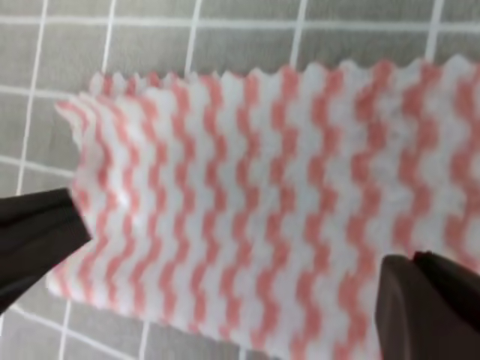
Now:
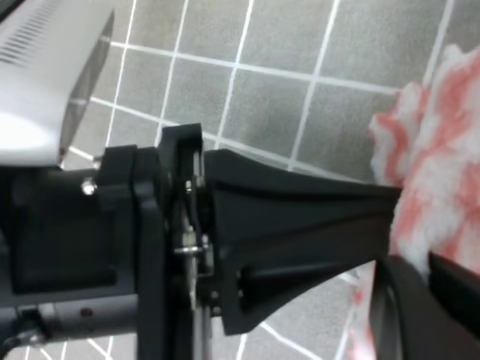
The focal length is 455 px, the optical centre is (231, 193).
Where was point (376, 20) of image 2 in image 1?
[68, 42]
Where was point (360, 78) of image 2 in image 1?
[62, 88]
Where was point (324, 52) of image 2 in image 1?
[37, 68]
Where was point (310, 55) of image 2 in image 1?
[28, 71]
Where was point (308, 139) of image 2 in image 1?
[32, 141]
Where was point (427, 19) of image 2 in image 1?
[98, 40]
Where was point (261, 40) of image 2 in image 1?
out of view
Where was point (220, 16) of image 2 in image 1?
out of view
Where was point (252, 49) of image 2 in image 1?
out of view
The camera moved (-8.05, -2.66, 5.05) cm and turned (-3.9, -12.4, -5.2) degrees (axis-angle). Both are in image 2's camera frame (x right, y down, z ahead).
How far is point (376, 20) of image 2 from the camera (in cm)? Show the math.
In image 1: (68, 42)
Lens distortion: small
Without the rotation = (68, 42) rotated by (3.9, 12.4, 5.2) degrees = (185, 5)
Disparity in x = 185 - 376 = -191 px
Pixels from centre = 185 - 231 = -46 px
Depth = (focal length × move right - pixels from centre × move ahead) / disparity = (455 × (-8.05) - (-46) × 5.05) / (-191) = (-3662.75 - (-232.3)) / (-191) = -3430.45 / (-191) = 18.0 cm
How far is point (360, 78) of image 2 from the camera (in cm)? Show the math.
In image 1: (62, 88)
Lens distortion: small
Without the rotation = (62, 88) rotated by (3.9, 12.4, 5.2) degrees = (176, 51)
Disparity in x = 176 - 360 = -184 px
Pixels from centre = 176 - 231 = -55 px
Depth = (focal length × move right - pixels from centre × move ahead) / disparity = (455 × (-8.05) - (-55) × 5.05) / (-184) = (-3662.75 - (-277.75)) / (-184) = -3385 / (-184) = 18.4 cm
